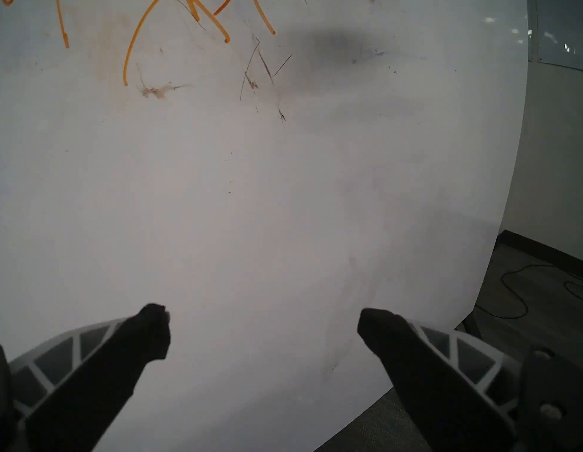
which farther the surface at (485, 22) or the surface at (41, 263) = surface at (485, 22)
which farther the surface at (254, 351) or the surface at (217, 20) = surface at (254, 351)
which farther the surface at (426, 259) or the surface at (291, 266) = surface at (426, 259)
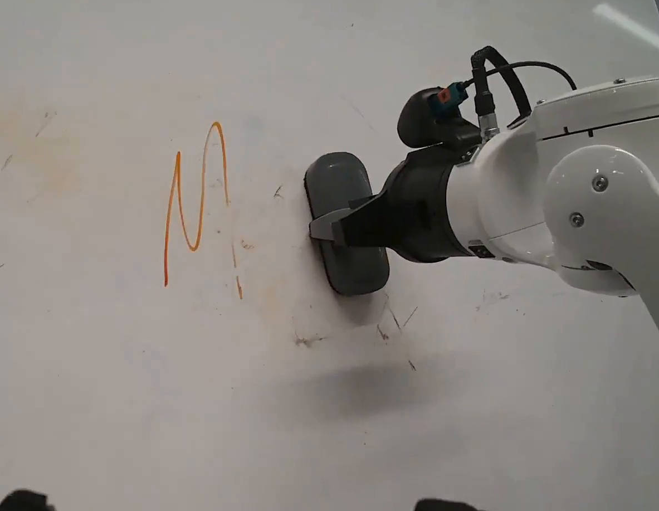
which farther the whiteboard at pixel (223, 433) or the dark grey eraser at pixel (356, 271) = dark grey eraser
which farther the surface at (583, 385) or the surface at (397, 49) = surface at (583, 385)
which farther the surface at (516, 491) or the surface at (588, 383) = surface at (588, 383)
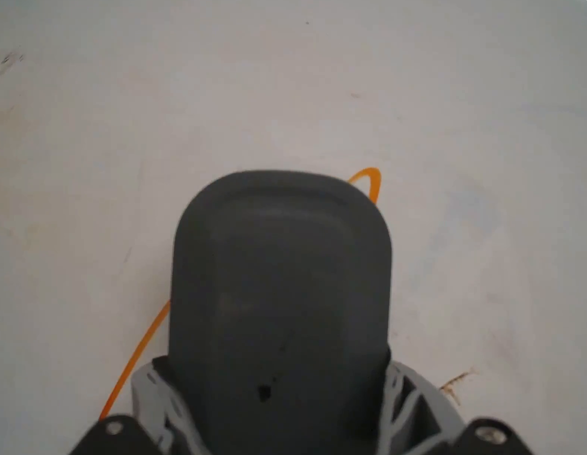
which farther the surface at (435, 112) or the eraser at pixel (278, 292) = surface at (435, 112)
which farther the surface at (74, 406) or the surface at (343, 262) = surface at (74, 406)
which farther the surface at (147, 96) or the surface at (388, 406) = surface at (147, 96)
